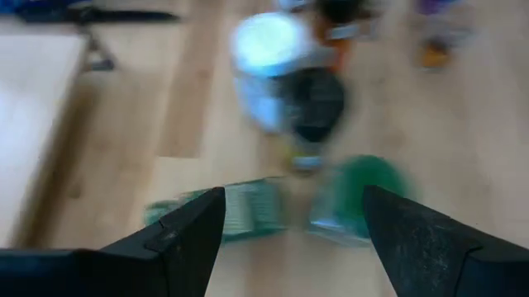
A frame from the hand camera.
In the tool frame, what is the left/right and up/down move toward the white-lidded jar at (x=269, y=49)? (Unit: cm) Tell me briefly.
The gripper should go 0.9 cm left and 5.8 cm up.
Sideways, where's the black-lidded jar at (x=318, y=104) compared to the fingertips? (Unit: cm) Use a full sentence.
The arm's lateral step to align the jaws with the black-lidded jar at (x=318, y=104) is 2.1 cm right.
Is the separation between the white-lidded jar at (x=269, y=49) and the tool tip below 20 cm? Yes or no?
Yes
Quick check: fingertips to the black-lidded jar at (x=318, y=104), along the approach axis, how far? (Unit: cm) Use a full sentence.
The forward offset of the black-lidded jar at (x=318, y=104) from the gripper's fingertips along the gripper's pointing direction is 6.3 cm.
